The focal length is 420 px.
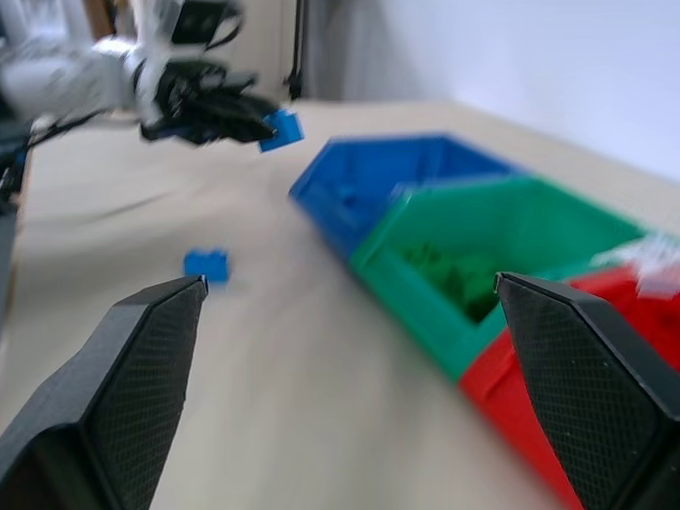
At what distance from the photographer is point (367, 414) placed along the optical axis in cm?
23.2

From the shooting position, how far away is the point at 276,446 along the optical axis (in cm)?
21.2

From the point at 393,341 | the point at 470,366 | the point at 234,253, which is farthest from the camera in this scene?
the point at 234,253

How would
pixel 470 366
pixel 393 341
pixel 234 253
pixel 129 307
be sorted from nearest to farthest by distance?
pixel 129 307
pixel 470 366
pixel 393 341
pixel 234 253

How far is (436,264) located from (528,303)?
0.202 m

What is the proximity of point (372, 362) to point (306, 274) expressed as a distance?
103mm

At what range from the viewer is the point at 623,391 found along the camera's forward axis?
6.2cm

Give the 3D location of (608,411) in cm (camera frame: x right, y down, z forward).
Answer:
(4.1, 2.4, 6.5)

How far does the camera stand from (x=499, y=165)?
379 millimetres

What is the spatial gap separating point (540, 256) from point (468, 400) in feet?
0.525

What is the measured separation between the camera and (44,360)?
0.802 feet

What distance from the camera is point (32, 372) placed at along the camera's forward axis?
23.6 centimetres

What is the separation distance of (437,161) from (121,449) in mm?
428

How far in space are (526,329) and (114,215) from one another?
39.3cm

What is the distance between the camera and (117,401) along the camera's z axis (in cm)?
6.0

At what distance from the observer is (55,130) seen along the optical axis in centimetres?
34.5

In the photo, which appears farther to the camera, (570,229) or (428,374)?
(570,229)

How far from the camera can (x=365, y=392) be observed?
24.4cm

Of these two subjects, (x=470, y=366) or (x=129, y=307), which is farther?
(x=470, y=366)

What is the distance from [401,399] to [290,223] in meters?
0.213

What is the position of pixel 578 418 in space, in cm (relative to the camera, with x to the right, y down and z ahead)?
(4.0, 2.8, 7.2)

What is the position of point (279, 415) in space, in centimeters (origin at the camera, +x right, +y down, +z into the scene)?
(-3.3, 8.7, 22.8)
